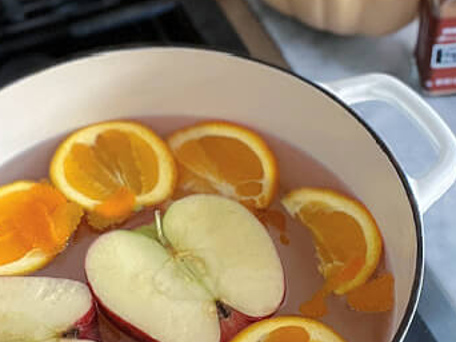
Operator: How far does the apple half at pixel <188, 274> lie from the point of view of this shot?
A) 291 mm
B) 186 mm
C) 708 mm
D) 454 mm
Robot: C
